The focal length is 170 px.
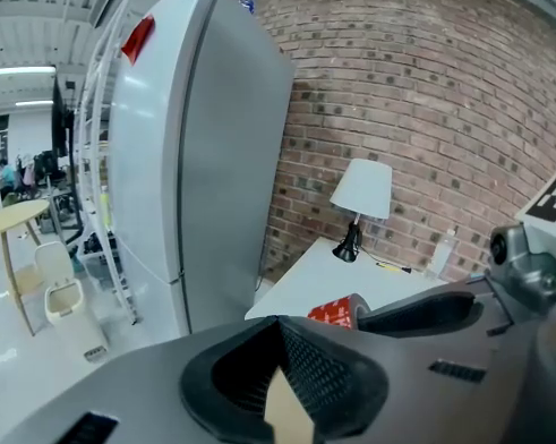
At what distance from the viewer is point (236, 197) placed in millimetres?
584

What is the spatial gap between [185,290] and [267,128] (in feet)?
2.120

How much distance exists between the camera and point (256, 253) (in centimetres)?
86.9

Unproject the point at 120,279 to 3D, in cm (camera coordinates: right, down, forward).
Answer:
(-87.4, 30.9, 71.5)

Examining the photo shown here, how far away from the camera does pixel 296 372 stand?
0.250 ft

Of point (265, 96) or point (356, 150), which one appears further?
point (356, 150)

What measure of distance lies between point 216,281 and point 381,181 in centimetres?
69.3

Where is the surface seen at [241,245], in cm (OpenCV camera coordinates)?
(-15.4, 9.8, 71.2)

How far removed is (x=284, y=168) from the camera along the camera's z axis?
831 millimetres

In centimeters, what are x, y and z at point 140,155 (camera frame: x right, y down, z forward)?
(-33.8, -16.9, 34.3)

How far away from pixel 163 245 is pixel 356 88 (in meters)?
0.908

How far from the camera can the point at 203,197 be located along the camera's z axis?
17.77 inches

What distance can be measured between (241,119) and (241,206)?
0.984ft

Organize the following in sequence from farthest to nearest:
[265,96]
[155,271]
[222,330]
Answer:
[265,96], [155,271], [222,330]

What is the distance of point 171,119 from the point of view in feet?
0.950

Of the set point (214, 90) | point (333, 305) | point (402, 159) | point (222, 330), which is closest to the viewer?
point (222, 330)

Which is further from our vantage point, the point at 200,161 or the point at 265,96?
the point at 265,96

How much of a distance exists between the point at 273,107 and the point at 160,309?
2.856ft

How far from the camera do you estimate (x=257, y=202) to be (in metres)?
0.722

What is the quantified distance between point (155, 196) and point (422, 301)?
0.472 meters

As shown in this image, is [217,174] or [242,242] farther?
[242,242]

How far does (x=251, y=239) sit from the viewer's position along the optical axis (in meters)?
0.782

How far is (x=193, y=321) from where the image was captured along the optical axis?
21.46 inches
